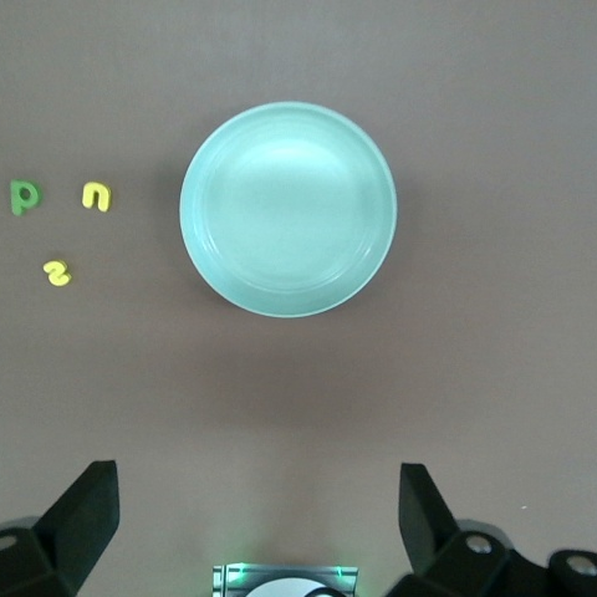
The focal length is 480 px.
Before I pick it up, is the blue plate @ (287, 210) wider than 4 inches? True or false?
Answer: true
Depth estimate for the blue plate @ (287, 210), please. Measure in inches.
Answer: 18.1
